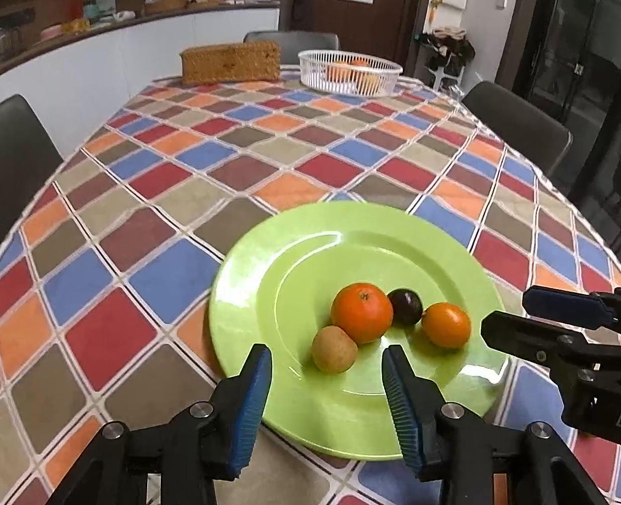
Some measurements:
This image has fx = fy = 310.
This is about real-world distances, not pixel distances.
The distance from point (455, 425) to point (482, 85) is 89.4 cm.
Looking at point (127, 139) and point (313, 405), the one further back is point (127, 139).
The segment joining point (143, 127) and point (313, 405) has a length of 54.0 cm.
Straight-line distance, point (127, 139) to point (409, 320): 51.1 cm.
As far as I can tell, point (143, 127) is 47.4 cm from the camera.
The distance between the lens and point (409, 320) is 20.3 cm.
